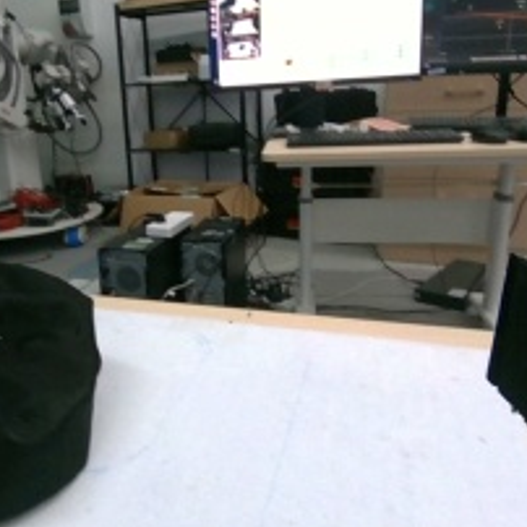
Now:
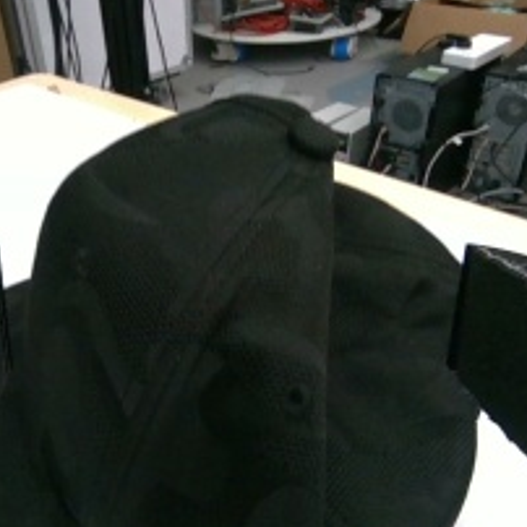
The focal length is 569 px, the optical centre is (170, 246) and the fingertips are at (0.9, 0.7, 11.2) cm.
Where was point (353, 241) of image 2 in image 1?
[20, 287]
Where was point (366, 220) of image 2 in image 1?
[27, 277]
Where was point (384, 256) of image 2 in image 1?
[37, 292]
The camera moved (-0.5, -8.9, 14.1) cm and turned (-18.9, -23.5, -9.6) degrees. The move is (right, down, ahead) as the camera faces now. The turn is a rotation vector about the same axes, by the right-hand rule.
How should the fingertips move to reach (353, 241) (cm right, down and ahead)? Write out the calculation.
Match in image 1: (20, 287)
Lens distortion: small
Corrected for the turn = (20, 287) rotated by (18.9, 23.5, 9.6) degrees = (269, 89)
Shift in y = 89 - 241 = -152 px
Pixels from centre = 89 - 246 = -157 px
Depth = (focal length · move down - pixels from centre · move ahead) / shift = (569 · (-8.9) - (-157) · 14.1) / (-152) = (-5064.1 - (-2213.7)) / (-152) = -2850.4 / (-152) = 18.8 cm
Right of the camera = (x - centre x) · depth / focal length = (353 - 170) · 18.8 / 569 = 6.0 cm
Down from the camera = (y - centre y) · depth / focal length = (241 - 246) · 18.8 / 569 = -0.2 cm
Offset = (right, down, depth) - fingertips = (6.0, -0.2, 18.8) - (0.9, 0.7, 11.2) = (5.1, -0.9, 7.6) cm
Between the fingers? no
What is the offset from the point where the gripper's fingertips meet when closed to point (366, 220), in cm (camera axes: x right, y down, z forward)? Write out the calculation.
Match in image 1: (27, 277)
Lens distortion: small
Corrected for the turn = (27, 277) rotated by (18.9, 23.5, 9.6) degrees = (277, 79)
Shift in y = 79 - 220 = -141 px
Pixels from centre = 79 - 246 = -167 px
Depth = (focal length · move down - pixels from centre · move ahead) / shift = (569 · (-8.9) - (-167) · 14.1) / (-141) = (-5064.1 - (-2354.7)) / (-141) = -2709.4 / (-141) = 19.2 cm
Right of the camera = (x - centre x) · depth / focal length = (366 - 170) · 19.2 / 569 = 6.6 cm
Down from the camera = (y - centre y) · depth / focal length = (220 - 246) · 19.2 / 569 = -0.9 cm
Offset = (right, down, depth) - fingertips = (6.6, -0.9, 19.2) - (0.9, 0.7, 11.2) = (5.7, -1.6, 8.0) cm
Between the fingers? no
